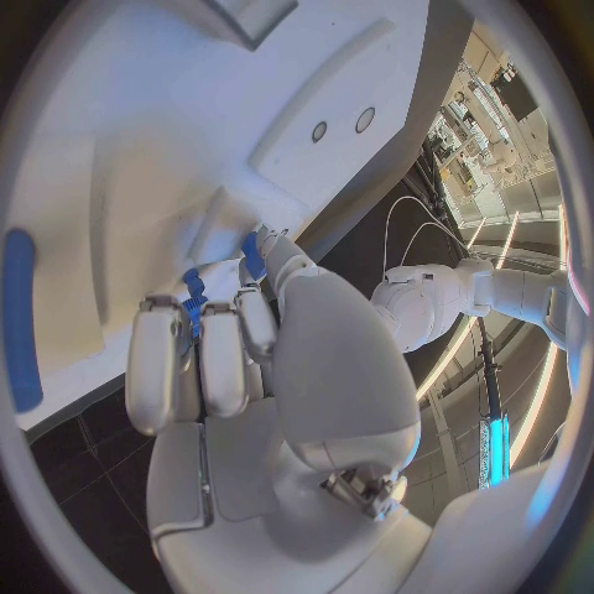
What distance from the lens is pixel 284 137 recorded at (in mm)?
75

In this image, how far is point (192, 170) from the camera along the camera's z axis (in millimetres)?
60

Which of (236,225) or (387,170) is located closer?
(236,225)

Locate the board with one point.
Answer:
[149,124]

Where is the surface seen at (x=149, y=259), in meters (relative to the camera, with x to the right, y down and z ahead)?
(-0.085, -0.018, 0.076)

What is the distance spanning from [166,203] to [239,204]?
0.049 metres

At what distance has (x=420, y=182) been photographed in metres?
0.508

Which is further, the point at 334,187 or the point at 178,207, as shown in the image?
the point at 334,187

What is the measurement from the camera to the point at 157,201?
0.057 m

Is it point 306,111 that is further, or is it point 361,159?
point 361,159

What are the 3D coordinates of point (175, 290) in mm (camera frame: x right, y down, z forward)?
(-100, -5, 122)

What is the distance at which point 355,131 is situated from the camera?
0.348ft

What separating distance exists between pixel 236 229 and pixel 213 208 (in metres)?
0.030

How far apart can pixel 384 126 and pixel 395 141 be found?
0.284 ft

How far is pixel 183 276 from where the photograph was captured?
119mm

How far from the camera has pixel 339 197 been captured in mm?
229

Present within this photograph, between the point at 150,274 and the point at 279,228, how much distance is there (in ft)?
0.387

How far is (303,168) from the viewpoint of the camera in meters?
0.111
